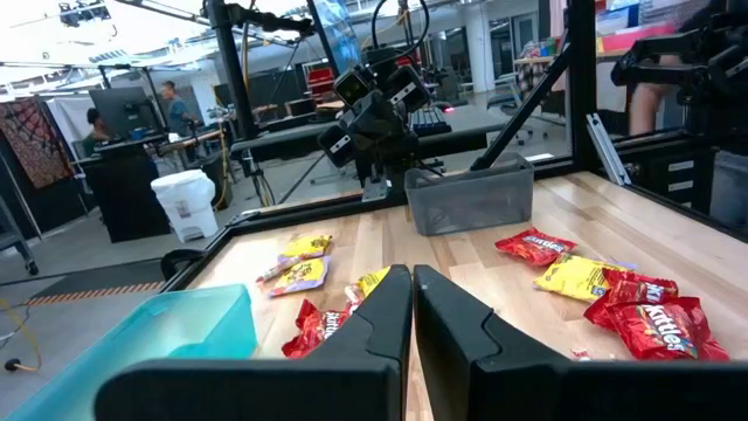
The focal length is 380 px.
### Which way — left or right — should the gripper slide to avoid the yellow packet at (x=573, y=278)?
left

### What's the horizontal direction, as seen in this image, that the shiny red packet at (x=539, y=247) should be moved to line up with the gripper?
left

